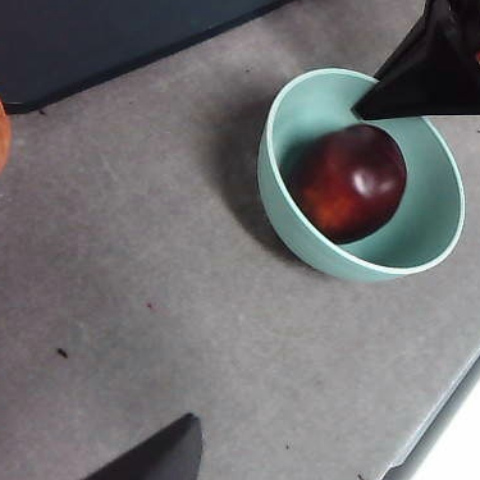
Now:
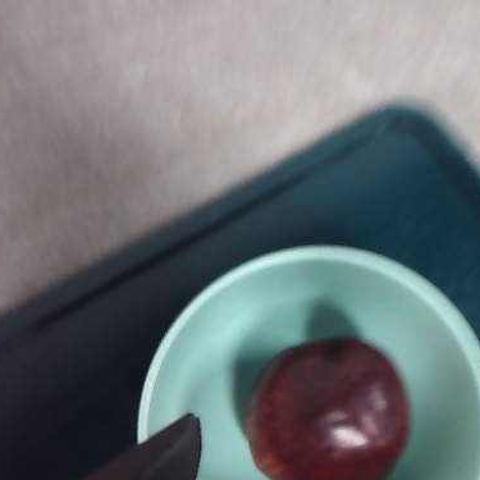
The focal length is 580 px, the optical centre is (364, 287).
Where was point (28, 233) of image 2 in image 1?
out of view
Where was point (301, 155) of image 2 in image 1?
out of view
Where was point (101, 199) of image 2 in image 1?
out of view
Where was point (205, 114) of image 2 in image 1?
out of view
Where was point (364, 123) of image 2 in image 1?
out of view
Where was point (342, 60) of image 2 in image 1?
out of view
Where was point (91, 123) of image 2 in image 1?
out of view
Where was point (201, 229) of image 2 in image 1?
out of view
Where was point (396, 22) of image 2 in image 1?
out of view
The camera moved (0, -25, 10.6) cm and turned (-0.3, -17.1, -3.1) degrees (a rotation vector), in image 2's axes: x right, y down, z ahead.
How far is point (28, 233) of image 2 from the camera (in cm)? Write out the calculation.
Same point in image 1: out of view, so can't triangulate
Depth by eye ~ 25.1 cm
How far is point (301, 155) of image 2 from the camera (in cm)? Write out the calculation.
Same point in image 1: out of view, so can't triangulate
Depth by eye ~ 29.0 cm
